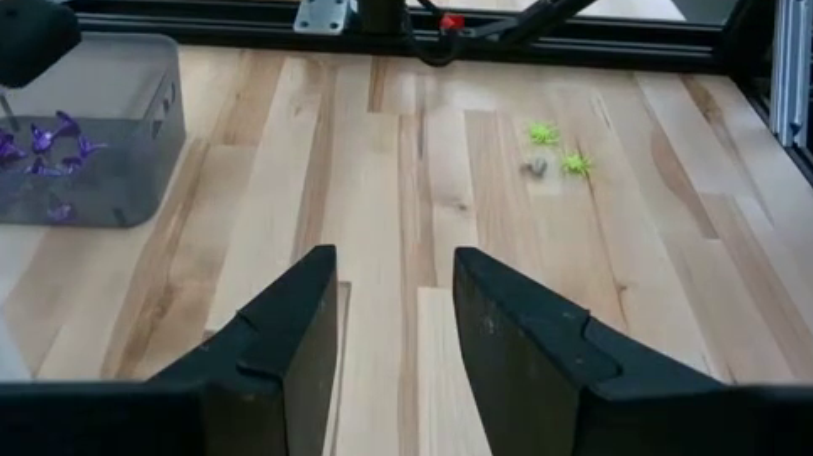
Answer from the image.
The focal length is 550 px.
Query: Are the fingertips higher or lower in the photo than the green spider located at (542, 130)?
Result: lower
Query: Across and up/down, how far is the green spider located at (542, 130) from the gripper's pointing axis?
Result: right by 158 millimeters and down by 70 millimeters
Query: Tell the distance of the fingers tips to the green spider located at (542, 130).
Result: 401 millimeters
